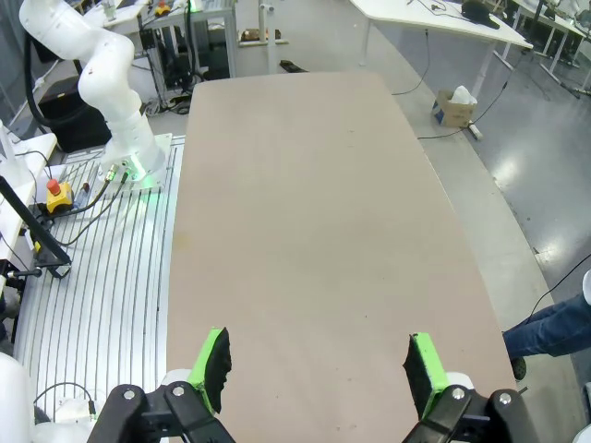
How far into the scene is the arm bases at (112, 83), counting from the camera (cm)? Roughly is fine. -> 64 centimetres
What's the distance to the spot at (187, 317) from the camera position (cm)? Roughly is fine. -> 55 centimetres
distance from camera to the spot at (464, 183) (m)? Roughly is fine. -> 1.93 metres
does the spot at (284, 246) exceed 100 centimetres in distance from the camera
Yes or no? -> No
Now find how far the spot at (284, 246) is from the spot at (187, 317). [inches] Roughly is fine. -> 9 inches
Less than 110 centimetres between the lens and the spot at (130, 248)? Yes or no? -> Yes
